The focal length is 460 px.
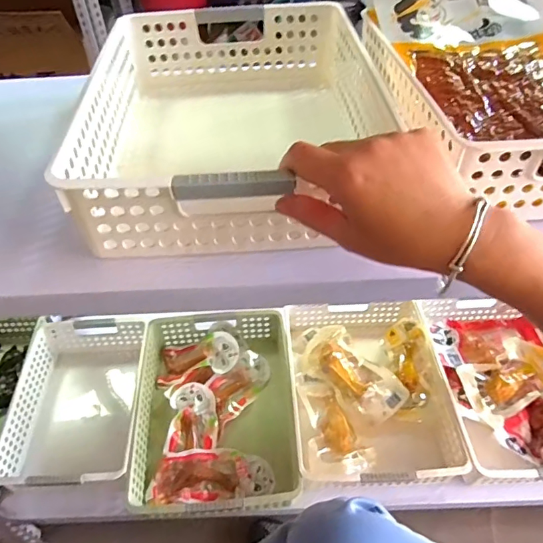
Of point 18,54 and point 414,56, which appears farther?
point 18,54

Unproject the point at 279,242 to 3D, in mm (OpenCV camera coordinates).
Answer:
(6, -22, 360)

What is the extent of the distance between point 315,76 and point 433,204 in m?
0.371

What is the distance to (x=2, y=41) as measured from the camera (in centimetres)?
147.0

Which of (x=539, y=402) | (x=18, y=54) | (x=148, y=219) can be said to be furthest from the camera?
(x=18, y=54)

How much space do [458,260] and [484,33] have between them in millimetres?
341

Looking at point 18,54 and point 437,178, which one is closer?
point 437,178

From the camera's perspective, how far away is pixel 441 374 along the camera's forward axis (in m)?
0.810

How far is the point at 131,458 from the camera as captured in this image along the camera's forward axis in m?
0.718

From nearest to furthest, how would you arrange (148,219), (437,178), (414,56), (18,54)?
(437,178) → (148,219) → (414,56) → (18,54)

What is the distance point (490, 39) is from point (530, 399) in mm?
610

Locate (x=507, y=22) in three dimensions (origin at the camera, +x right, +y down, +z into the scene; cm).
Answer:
(24.0, -25.4, 47.6)

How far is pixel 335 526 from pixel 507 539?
2.031 feet

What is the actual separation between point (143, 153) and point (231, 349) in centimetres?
48.8

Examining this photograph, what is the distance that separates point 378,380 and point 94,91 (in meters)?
0.652

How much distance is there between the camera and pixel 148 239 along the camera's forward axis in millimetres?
350

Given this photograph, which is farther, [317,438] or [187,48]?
[317,438]

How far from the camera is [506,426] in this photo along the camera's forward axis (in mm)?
792

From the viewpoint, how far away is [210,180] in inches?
11.81

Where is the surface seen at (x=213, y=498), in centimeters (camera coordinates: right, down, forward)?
(-9.0, 35.5, 73.0)

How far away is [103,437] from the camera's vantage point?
0.799 m

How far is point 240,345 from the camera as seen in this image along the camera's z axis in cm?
90.4

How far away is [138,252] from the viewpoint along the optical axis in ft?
1.176
